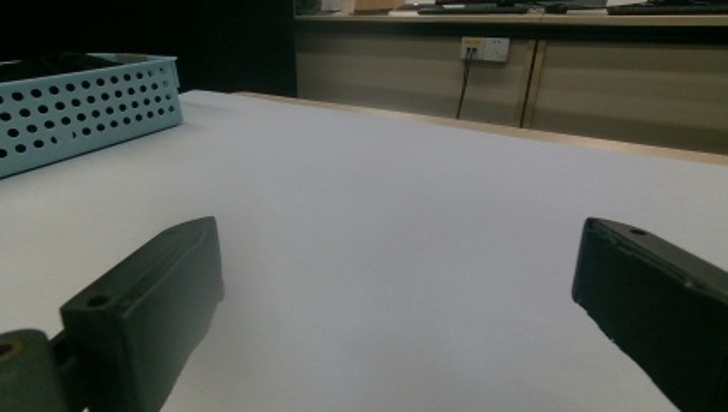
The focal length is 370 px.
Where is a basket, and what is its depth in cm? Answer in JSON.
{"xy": [71, 114], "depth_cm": 38.4}
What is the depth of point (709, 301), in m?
0.060
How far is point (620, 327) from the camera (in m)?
0.076
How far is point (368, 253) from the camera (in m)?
0.244
